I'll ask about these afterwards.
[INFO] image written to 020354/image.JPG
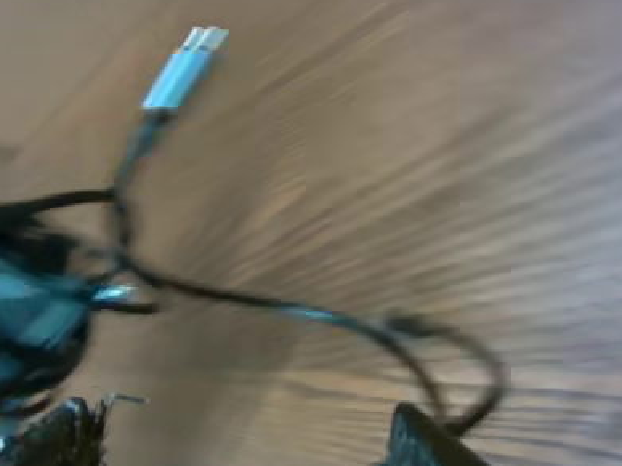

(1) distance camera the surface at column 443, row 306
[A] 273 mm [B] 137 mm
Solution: A
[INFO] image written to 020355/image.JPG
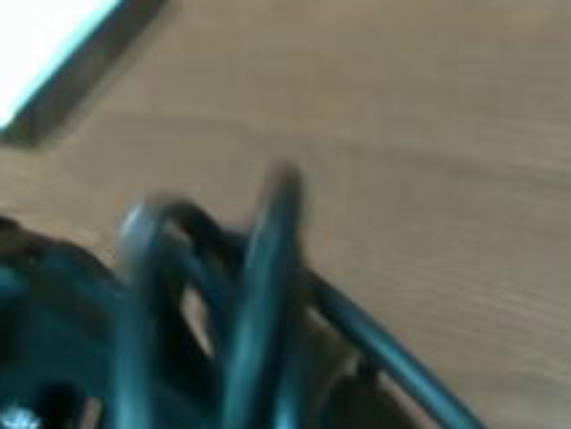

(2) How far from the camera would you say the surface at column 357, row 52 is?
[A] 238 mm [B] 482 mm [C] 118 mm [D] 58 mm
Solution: B
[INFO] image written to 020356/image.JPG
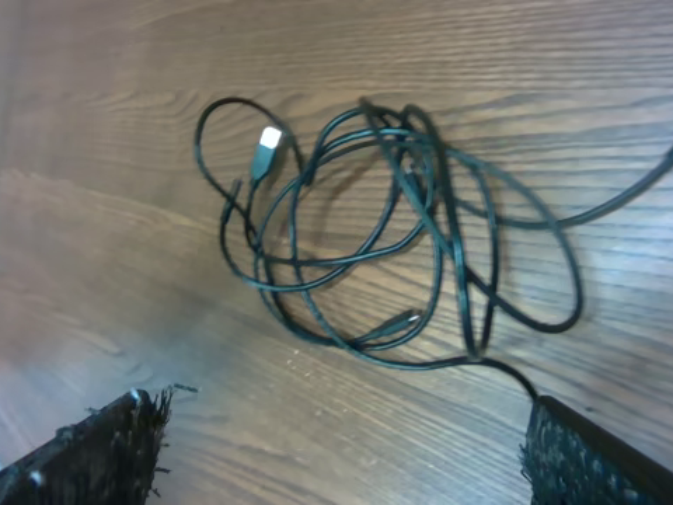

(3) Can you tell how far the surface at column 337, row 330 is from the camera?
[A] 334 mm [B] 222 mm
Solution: A
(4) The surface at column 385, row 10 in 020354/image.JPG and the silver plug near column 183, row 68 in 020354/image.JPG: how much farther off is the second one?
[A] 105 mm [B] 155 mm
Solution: B
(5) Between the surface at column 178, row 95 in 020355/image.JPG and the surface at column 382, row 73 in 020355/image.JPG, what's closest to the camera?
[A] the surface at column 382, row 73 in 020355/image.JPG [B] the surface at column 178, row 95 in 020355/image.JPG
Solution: A
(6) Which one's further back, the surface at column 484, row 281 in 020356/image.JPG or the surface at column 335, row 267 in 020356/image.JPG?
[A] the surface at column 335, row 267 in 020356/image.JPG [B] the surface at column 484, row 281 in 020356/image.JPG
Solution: A
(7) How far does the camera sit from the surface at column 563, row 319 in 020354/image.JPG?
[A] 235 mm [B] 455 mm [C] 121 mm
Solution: A
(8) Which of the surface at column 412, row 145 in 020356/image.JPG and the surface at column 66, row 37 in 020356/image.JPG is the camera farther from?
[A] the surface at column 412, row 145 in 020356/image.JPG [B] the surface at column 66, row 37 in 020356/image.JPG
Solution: B
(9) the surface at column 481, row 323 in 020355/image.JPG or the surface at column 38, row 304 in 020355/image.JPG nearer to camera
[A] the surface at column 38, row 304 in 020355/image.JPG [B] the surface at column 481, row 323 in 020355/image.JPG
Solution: A
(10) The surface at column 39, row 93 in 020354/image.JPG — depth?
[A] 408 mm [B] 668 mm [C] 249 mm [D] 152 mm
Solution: B
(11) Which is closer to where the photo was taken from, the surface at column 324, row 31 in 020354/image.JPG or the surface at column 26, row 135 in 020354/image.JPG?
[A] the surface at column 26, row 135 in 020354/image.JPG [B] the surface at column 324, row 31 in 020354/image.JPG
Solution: B
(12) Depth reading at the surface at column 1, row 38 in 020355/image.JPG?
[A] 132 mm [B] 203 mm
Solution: A
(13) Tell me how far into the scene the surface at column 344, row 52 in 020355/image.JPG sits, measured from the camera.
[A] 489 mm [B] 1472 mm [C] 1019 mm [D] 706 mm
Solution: A
